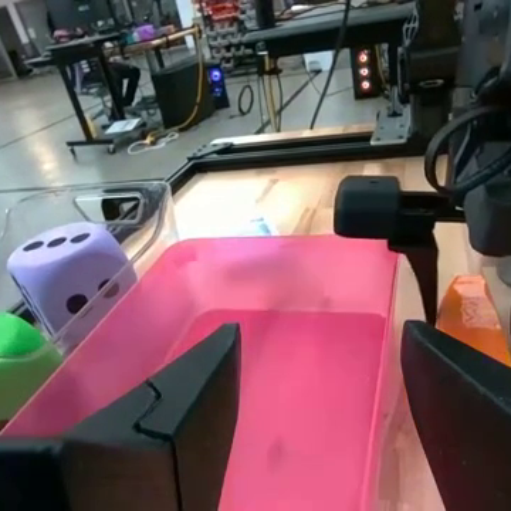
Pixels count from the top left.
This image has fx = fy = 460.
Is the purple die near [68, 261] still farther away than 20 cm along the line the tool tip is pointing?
Yes.
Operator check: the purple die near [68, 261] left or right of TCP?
Left.
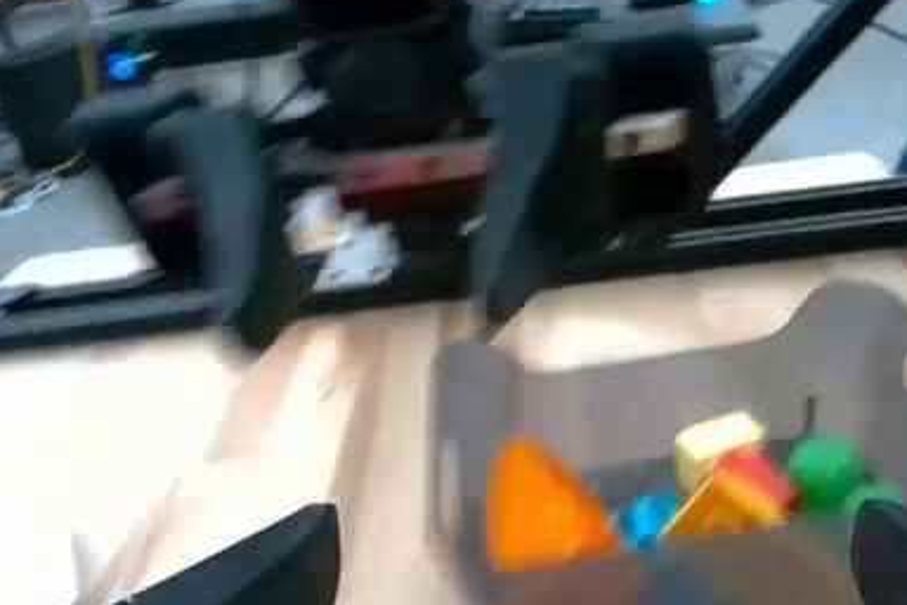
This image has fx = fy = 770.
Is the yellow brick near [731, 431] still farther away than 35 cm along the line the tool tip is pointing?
No.
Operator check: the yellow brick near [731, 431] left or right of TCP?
Right.
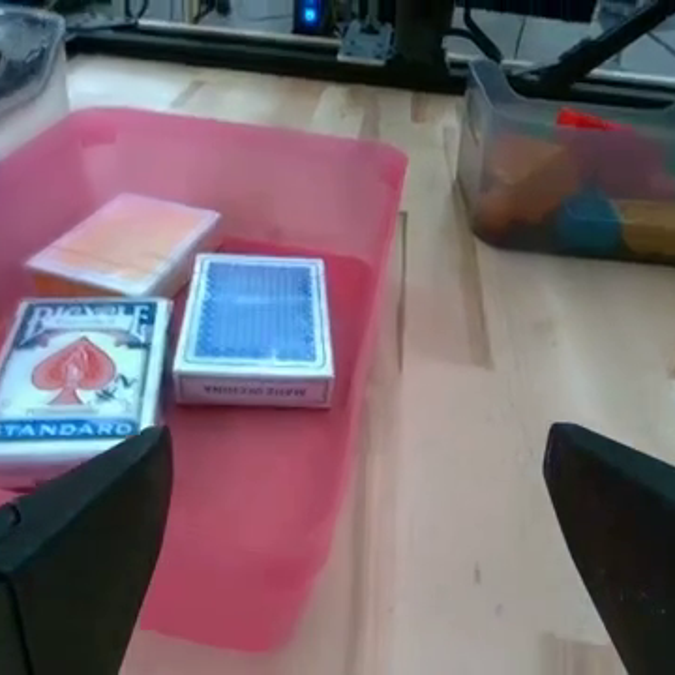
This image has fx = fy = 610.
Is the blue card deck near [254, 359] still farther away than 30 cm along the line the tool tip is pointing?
No.
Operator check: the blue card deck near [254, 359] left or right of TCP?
Left.
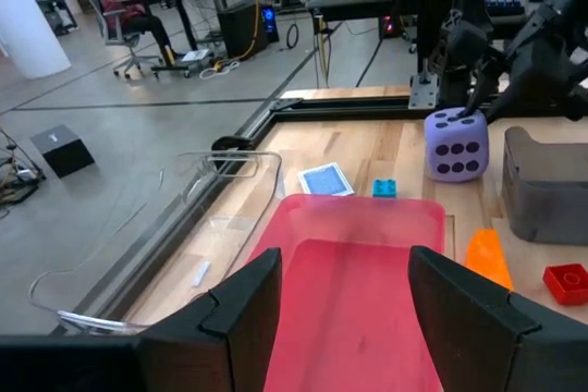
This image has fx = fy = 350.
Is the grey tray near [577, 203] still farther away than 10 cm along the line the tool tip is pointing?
Yes.
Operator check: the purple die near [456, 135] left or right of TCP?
Right.
